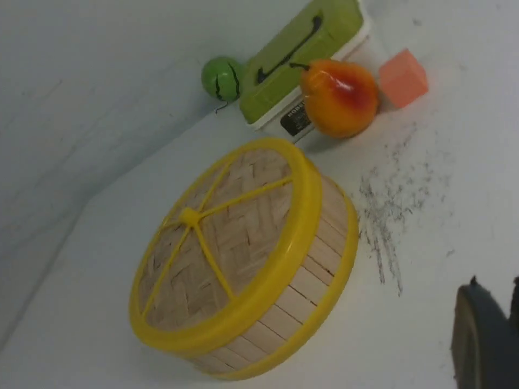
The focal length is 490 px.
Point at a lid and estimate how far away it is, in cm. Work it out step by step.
Location: (227, 249)
Edge pixels: (154, 346), (300, 152)
Span in pixels = √((300 − 154)² + (346 − 152)²) = 243 px
True span ≈ 21.3 cm
Distance from the camera = focal length × true span / span in pixels = 490 × 21.3 / 243 = 43.0 cm
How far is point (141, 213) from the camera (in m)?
0.91
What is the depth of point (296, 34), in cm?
60.2
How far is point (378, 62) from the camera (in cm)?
56.4
